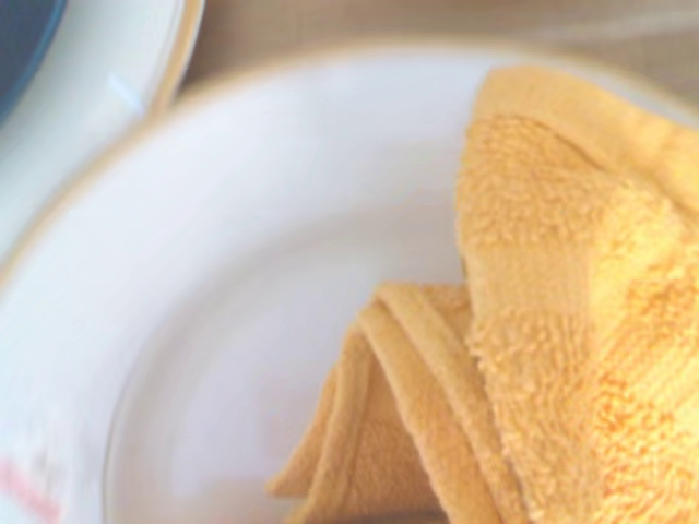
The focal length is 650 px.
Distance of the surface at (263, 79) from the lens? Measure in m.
0.173 m
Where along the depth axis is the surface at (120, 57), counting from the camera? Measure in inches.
7.0 in
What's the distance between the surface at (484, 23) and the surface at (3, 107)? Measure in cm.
13.5 cm
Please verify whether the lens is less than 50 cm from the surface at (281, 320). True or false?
true
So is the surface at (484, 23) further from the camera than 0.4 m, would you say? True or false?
false
